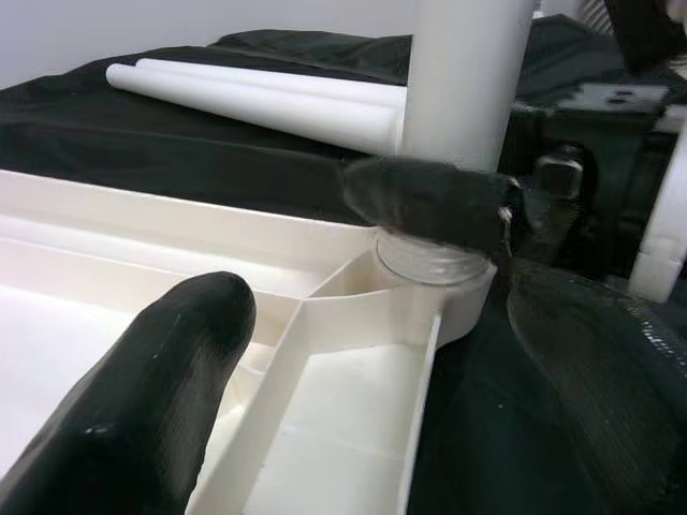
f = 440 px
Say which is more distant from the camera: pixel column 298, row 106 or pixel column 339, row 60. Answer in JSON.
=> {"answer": "pixel column 339, row 60"}
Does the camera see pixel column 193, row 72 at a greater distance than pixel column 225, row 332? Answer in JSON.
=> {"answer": true}
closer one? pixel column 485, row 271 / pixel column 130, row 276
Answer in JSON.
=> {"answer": "pixel column 485, row 271"}
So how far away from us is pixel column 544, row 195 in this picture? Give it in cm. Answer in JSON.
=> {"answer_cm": 11.7}
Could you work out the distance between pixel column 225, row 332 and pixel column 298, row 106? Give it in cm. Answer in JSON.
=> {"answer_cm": 26.1}
